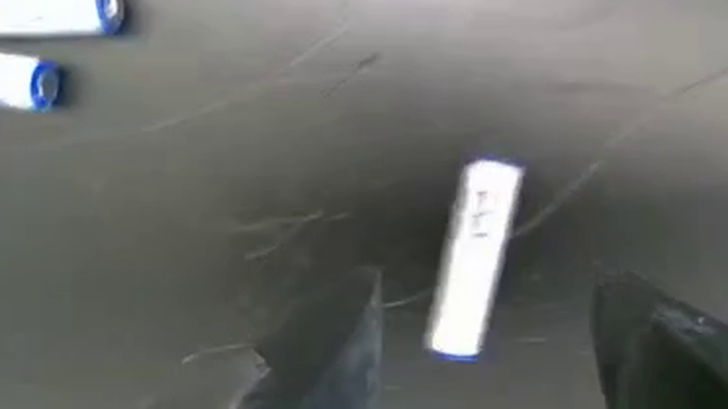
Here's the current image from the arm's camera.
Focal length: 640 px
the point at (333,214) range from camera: 5.6in
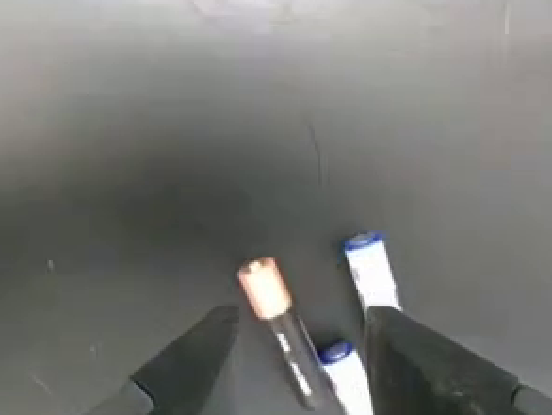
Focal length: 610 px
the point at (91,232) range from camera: 6.0in
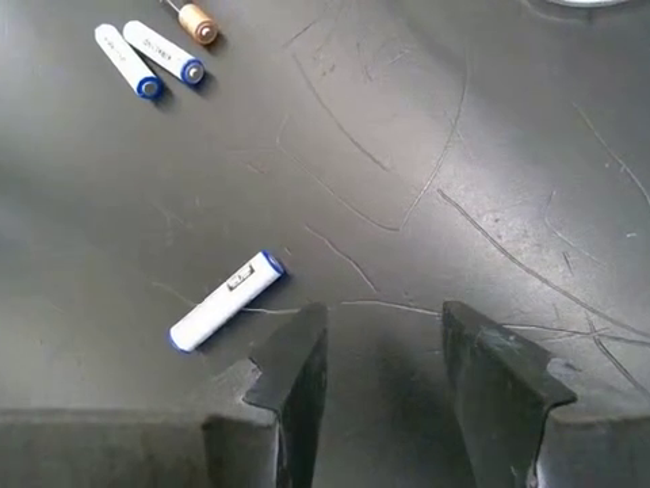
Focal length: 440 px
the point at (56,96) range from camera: 8.2in
